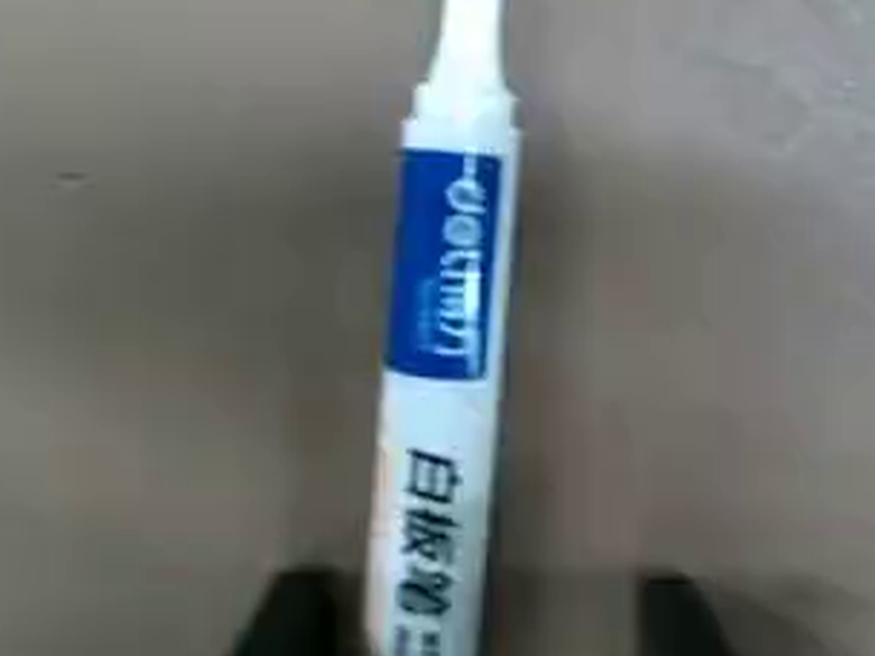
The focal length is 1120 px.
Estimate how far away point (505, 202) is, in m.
0.139
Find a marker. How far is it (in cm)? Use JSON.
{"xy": [438, 386], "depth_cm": 13.9}
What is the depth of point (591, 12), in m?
0.148
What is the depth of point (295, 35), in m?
0.151
